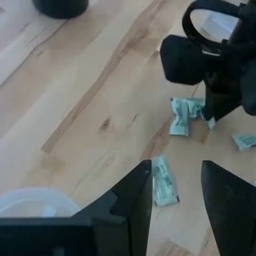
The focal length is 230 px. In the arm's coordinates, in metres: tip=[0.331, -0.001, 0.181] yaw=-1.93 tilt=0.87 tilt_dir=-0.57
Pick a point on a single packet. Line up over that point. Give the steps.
Single packet: pixel (163, 180)
Going straight down, the gripper lands at: (129, 218)
Offset right in the picture ≈ 0.038 m
Offset up in the picture ≈ 0.043 m
Picture right, in the arm's axes = (cos(yaw), sin(yaw)) = (cos(-1.93), sin(-1.93)) = (-0.352, -0.936)
Picture up, in the arm's axes = (-sin(yaw), cos(yaw)) = (0.936, -0.352)
Move = offset right × picture right + offset up × picture up = 0.038 × (-0.352, -0.936) + 0.043 × (0.936, -0.352) = (0.027, -0.051) m
Target = tip + move = (0.331, -0.001) + (0.027, -0.051) = (0.358, -0.052) m
Distance to move = √(0.027² + (-0.051)²) = 0.058 m
Lined up to begin with (within 0.02 m)? 0.058 ≥ 0.02, so no
